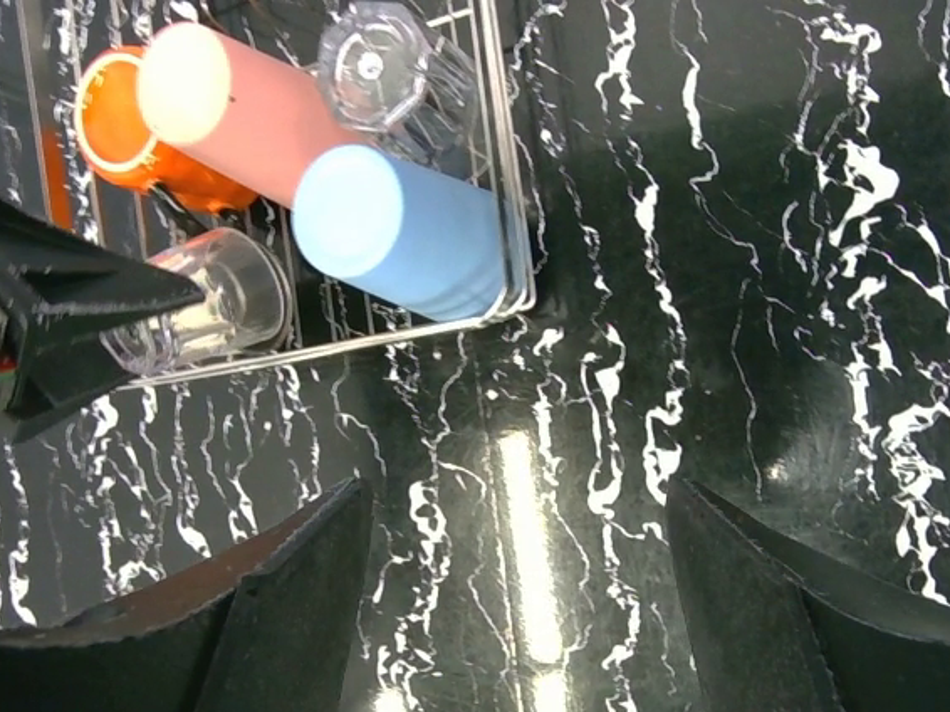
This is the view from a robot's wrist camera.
(1) From the camera's view, which side of the orange mug should I push, left or right, to slide it away from the light blue cup?
Solution: right
(2) To find the orange mug in a copy of this photo flipped top-to-bottom, should you look on the right or left?
Solution: left
(3) Would shifting the gripper to the right, as the camera sees it, shrink its sideways misalignment with the light blue cup?
Solution: no
(4) Suppose the image were accidentally flipped left-to-right. On which side of centre would the salmon-pink tumbler then be, left or right?
Solution: right
(5) Suppose the gripper grabbed at its current spot and missed the salmon-pink tumbler; from the camera's view, was the salmon-pink tumbler to the left or right of the miss?
Solution: left
